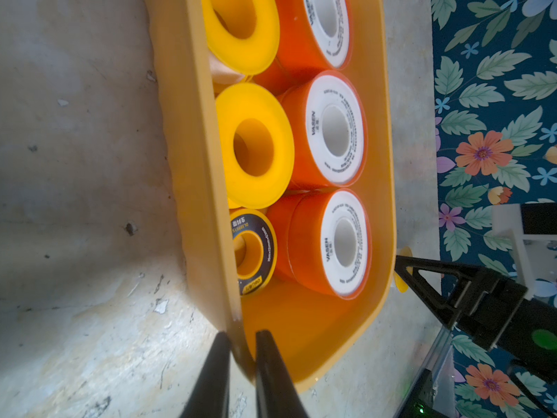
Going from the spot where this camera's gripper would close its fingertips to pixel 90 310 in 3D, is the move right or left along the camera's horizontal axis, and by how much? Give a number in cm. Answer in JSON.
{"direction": "left", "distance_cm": 7.8}

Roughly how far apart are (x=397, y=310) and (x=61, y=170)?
437 mm

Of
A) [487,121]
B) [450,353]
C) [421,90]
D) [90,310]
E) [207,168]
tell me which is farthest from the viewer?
[450,353]

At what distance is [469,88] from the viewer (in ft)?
1.86

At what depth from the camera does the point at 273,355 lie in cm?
7.7

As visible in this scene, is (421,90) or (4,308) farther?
(421,90)

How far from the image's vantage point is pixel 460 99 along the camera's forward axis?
1.904 ft

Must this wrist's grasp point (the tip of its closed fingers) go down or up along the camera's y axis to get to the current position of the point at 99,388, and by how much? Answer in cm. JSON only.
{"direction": "down", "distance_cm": 3.3}

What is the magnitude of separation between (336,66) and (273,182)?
0.09 metres

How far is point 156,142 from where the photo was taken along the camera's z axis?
12.5 cm

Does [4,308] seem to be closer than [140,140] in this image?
Yes

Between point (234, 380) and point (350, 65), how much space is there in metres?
0.23

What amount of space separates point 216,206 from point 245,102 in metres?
0.05

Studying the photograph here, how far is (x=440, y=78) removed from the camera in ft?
1.96

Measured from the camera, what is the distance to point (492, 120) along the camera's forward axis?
55.4cm

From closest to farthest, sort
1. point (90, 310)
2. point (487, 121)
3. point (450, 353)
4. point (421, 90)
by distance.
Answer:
point (90, 310)
point (421, 90)
point (487, 121)
point (450, 353)

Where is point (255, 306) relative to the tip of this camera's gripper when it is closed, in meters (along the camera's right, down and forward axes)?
(-0.003, 0.010, 0.060)

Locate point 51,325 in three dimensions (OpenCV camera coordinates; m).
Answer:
(-0.101, 0.049, 0.091)

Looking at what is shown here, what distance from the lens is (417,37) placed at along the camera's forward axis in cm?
46.9

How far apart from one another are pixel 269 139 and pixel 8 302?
0.434 ft

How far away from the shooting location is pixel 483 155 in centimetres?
57.2

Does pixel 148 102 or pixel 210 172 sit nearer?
pixel 210 172

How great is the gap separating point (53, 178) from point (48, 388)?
88 mm

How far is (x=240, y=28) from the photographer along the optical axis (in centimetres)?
11.8

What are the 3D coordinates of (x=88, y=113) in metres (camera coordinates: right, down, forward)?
(-0.092, -0.043, 0.102)

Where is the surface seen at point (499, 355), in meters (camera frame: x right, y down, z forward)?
(0.489, 0.308, 0.594)

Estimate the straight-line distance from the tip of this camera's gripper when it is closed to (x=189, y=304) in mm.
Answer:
62
